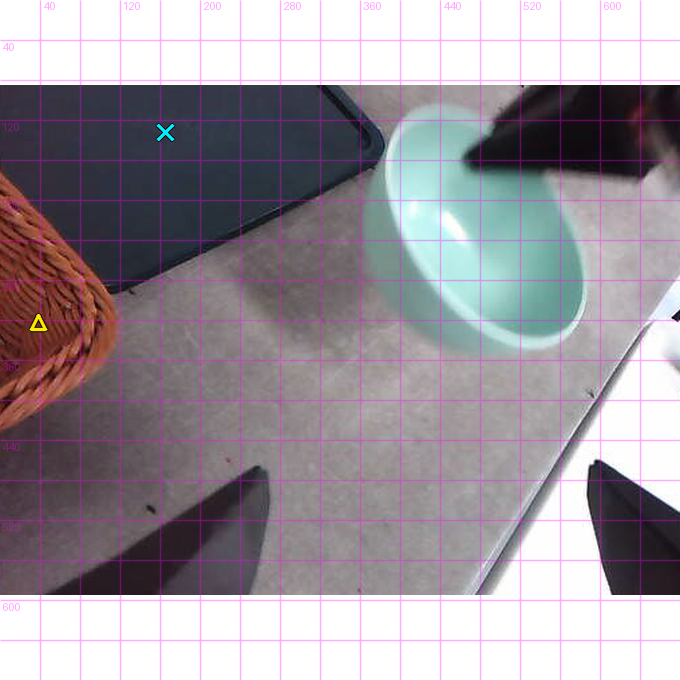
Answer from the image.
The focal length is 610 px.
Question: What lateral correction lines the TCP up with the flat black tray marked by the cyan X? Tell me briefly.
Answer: From here, 6.9 inches to the left.

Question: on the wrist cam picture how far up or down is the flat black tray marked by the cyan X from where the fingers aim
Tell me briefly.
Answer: It's 2.2 inches up.

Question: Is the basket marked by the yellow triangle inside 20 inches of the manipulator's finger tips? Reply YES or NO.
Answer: YES

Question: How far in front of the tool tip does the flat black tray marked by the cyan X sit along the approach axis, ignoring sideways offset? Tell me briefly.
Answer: 12.4 inches forward.

